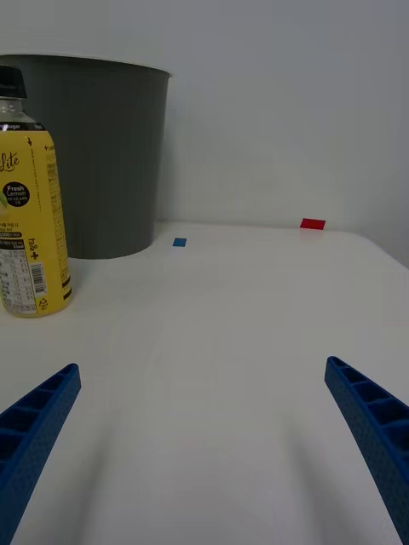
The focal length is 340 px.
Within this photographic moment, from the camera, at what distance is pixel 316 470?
7.58 inches

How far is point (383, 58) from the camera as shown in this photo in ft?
1.640

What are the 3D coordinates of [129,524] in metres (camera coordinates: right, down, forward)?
(-0.036, 0.123, 0.162)

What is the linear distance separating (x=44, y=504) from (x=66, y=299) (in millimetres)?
194

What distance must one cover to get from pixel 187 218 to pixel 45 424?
0.531 metres

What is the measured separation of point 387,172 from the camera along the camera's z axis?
1.901 ft

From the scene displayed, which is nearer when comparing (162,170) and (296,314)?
(296,314)

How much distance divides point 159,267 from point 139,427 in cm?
24.3

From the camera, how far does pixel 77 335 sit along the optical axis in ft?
0.962

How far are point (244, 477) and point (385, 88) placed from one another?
0.586 m

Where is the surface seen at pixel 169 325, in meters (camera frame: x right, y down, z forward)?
(-0.032, 0.050, 0.315)

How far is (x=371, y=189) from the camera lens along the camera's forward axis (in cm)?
59.3

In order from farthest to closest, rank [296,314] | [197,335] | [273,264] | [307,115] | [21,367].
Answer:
[307,115] > [273,264] > [296,314] > [197,335] > [21,367]

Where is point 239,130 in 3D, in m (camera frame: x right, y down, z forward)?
(0.060, -0.234, 0.546)

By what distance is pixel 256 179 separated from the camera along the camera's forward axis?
583 millimetres

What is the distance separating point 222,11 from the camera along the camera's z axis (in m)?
0.473

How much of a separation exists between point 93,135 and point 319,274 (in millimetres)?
325

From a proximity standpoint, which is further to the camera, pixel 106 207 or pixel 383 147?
pixel 383 147

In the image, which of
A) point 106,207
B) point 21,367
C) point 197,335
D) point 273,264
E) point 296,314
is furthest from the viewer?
point 273,264

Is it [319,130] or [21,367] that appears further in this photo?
[319,130]

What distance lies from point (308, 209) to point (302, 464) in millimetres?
492

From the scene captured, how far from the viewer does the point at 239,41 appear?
0.489m

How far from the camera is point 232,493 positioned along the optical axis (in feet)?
0.585
